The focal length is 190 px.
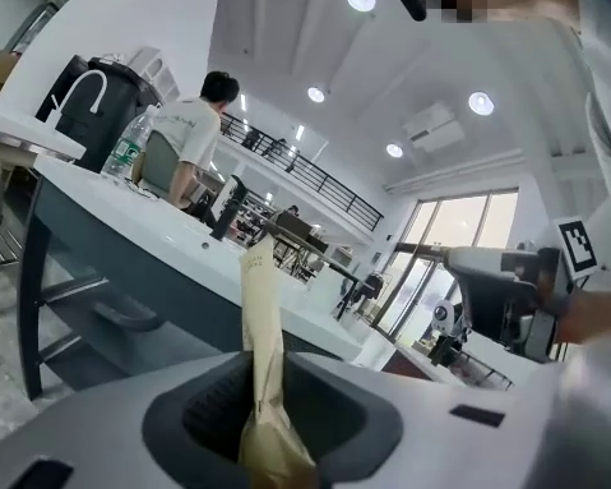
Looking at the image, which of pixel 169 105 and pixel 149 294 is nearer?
pixel 149 294

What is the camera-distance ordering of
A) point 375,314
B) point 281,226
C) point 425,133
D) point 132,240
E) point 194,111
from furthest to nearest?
point 375,314 > point 425,133 > point 281,226 > point 194,111 > point 132,240

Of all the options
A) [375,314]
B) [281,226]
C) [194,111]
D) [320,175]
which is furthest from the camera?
[320,175]

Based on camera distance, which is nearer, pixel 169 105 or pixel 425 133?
pixel 169 105

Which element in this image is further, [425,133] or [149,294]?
[425,133]

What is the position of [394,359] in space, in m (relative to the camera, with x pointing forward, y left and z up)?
(0.767, -0.422, -0.503)

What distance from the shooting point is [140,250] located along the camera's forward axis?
0.649 feet

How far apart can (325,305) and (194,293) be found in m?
0.267

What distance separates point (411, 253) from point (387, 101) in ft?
13.767

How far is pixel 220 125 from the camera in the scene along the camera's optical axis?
2.721 feet

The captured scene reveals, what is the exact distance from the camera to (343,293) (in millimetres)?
403

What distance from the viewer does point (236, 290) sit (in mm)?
233

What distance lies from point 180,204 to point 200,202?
6.45 inches

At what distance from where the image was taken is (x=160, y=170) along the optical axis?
0.770 m

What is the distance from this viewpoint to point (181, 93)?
2.158m

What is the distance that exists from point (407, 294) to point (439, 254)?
1.297 m

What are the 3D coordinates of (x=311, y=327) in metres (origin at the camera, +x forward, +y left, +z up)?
(0.262, -0.012, -0.119)

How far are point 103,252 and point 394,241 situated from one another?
6596 millimetres

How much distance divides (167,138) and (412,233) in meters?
6.460

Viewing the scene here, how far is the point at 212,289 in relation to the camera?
8.86 inches

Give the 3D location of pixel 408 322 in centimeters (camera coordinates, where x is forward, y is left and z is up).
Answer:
(441.6, -262.4, -186.2)

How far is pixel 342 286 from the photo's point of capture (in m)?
0.394

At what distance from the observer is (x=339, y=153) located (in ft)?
20.951
